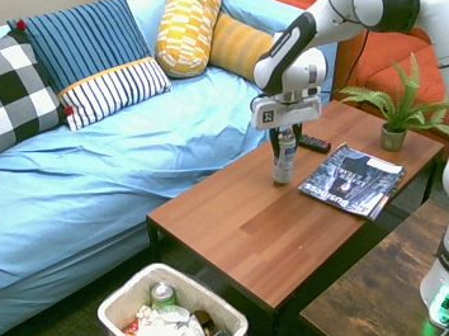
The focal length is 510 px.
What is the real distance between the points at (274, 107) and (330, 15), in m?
0.370
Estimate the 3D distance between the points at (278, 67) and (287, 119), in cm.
26.0
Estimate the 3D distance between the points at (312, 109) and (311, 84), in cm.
18.0
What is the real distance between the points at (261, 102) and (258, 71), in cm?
15.1
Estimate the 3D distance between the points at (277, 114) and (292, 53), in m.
0.285
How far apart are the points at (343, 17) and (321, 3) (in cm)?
6.1
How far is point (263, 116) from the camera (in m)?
1.306
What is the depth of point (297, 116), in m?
1.349
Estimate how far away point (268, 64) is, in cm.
113.0
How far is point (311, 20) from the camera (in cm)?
100.2
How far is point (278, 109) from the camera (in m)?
1.320
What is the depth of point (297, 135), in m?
1.385
